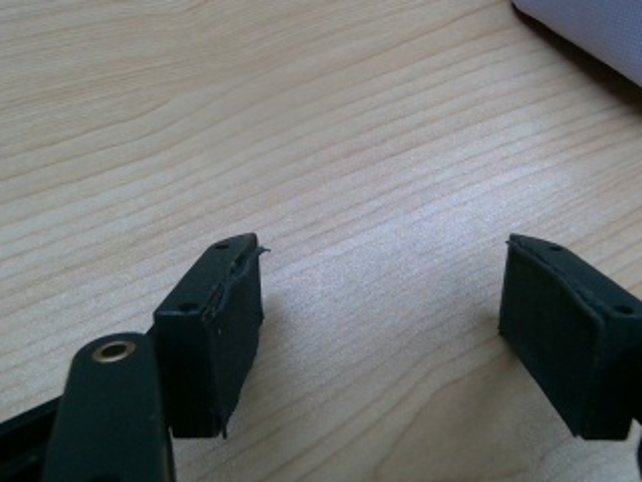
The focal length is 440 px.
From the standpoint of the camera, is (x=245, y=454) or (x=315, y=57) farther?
(x=315, y=57)

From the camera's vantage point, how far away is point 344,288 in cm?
11.4

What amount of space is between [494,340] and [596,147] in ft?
0.254

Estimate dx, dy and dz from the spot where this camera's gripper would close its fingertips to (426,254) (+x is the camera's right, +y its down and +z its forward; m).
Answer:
(0.015, -0.004, 0.006)

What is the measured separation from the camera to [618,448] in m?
0.089

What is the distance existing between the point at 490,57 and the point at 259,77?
8.5 cm

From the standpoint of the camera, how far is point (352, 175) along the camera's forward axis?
0.435 feet

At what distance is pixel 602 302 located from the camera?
0.210ft

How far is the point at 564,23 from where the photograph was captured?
152 millimetres

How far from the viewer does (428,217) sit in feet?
0.409

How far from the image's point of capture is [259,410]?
0.328ft

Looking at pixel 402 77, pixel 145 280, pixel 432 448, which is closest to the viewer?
pixel 432 448

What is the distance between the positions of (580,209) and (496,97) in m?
0.049

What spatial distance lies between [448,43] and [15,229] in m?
0.157

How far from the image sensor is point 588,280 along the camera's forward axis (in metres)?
0.070

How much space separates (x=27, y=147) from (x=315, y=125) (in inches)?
3.63

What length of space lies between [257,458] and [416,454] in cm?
3.5

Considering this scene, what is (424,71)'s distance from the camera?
155 mm

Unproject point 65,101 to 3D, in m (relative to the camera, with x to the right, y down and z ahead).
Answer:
(-0.087, -0.048, 0.151)

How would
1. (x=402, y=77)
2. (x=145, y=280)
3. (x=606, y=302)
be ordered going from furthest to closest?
1. (x=402, y=77)
2. (x=145, y=280)
3. (x=606, y=302)

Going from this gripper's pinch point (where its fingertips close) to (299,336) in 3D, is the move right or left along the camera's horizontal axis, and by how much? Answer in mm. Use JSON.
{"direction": "left", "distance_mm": 20}

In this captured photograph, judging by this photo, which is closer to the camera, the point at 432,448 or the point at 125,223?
the point at 432,448

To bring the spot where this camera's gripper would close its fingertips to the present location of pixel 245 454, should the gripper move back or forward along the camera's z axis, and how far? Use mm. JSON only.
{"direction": "back", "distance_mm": 18}

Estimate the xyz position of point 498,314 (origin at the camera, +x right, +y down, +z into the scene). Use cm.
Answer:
(4.6, 1.9, 10.9)

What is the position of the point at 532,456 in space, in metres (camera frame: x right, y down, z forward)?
(0.046, 0.047, 0.093)

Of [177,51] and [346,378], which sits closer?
[346,378]

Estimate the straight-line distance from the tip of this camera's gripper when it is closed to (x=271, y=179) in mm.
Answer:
44
